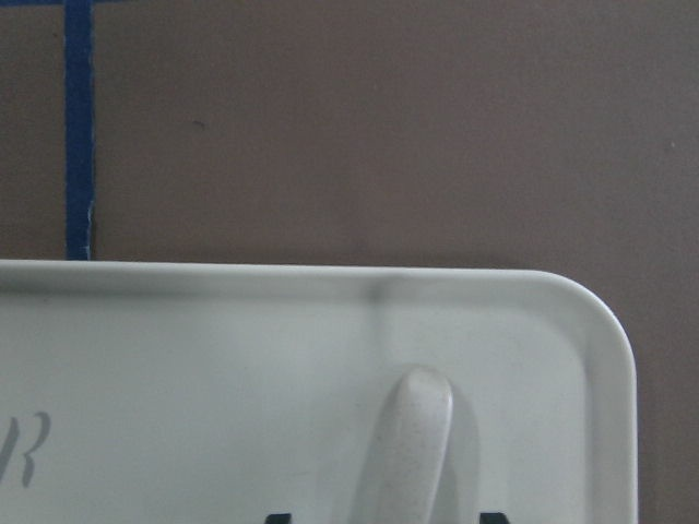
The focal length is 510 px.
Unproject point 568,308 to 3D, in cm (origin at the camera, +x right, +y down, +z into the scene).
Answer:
(7.1, 1.4, 16.6)

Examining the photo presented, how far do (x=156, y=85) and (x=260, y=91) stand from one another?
0.118 ft

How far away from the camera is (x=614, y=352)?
165 millimetres

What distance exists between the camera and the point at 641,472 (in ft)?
0.560

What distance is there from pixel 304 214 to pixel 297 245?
11 mm

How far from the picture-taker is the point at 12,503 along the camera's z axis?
0.161 meters

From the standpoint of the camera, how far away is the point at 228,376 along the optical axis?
0.545 feet

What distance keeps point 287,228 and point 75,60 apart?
0.094 m

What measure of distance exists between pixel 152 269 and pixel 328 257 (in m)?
0.057

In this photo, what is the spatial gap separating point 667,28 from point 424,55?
0.294 ft

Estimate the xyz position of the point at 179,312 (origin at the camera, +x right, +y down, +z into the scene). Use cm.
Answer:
(-5.6, 1.6, 16.7)

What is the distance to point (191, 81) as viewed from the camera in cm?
17.6

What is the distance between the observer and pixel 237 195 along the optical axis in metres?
0.174

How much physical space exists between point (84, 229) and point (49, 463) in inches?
3.01

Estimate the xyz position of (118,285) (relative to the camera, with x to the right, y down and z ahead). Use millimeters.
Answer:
(-75, 7, 165)

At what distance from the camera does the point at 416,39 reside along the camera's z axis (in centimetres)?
18.0

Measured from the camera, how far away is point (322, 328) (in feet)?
0.552

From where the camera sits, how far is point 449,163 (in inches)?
6.96
